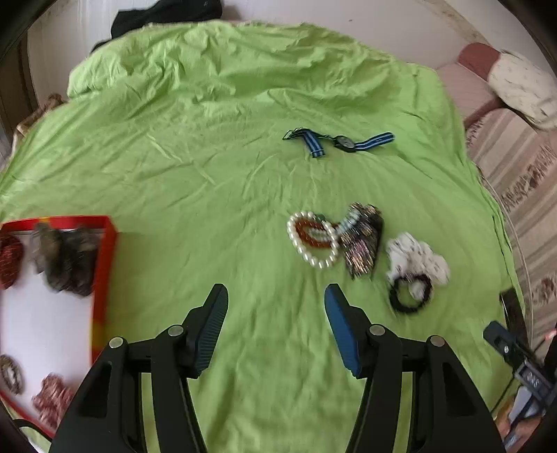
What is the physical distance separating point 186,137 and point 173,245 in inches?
7.55

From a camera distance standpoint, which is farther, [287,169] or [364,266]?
[287,169]

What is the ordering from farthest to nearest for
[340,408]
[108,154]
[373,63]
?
[373,63], [108,154], [340,408]

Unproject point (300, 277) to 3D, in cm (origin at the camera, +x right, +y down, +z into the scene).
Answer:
(2.4, 4.5, 21.2)

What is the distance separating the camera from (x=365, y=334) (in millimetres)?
72

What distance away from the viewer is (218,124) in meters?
0.321

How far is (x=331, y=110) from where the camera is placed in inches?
15.09

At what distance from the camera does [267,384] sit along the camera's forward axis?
0.153 meters

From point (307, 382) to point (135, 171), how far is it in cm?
33.0

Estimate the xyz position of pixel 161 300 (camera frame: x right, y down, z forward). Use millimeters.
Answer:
(-110, 64, 174)

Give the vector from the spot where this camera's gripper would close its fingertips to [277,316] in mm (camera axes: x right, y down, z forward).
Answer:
(1, 42, 58)

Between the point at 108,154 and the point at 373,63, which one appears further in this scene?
the point at 373,63

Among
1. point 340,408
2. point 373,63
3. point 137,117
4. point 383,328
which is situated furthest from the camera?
point 373,63

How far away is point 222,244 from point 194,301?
6.5 centimetres

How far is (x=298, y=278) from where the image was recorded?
8.33 inches

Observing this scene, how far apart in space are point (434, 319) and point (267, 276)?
22.7 cm

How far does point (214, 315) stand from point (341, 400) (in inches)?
6.27

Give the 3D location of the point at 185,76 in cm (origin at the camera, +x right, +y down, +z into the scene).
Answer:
(-18.9, -32.3, 32.3)

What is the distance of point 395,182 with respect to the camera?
0.329m

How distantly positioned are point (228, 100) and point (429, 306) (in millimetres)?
483

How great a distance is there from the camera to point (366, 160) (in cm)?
35.2

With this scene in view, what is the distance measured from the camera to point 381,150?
37.2cm

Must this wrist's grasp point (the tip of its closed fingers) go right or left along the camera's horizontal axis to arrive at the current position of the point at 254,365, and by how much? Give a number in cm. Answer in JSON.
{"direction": "left", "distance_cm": 1.9}

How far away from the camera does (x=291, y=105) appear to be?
1.204 feet

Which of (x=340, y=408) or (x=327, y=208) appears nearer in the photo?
(x=340, y=408)

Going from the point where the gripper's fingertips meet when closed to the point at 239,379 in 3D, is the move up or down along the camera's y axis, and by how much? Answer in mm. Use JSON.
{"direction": "down", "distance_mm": 92}

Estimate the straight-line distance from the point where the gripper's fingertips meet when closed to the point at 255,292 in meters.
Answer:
0.073
